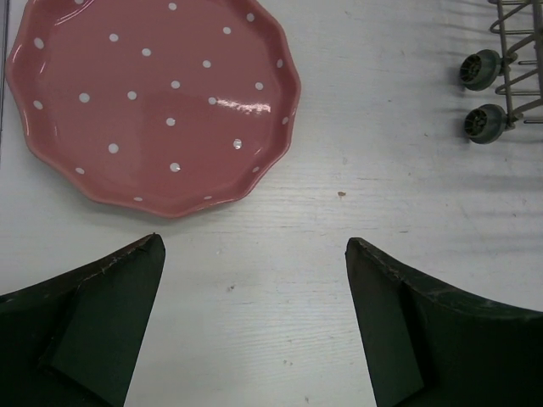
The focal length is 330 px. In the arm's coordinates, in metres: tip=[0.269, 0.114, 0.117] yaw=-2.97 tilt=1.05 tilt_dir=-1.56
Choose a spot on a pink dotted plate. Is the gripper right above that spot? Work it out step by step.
Pink dotted plate: at (159, 102)
Going straight down, the gripper lands at: (223, 248)
Error right in the picture ≈ -0.051 m
Error up in the picture ≈ 0.105 m
Picture right, in the arm's axes = (cos(yaw), sin(yaw)) = (cos(-2.97), sin(-2.97)) = (-0.985, -0.171)
Picture up, in the arm's axes = (-sin(yaw), cos(yaw)) = (0.171, -0.985)
Move = error right × picture right + error up × picture up = -0.051 × (-0.985, -0.171) + 0.105 × (0.171, -0.985) = (0.068, -0.095) m
Goal = tip + move = (0.269, 0.114) + (0.068, -0.095) = (0.337, 0.019) m
Length of the move = √(0.068² + (-0.095)²) = 0.117 m
Lined up (within 0.02 m)? 0.117 ≥ 0.02, so no
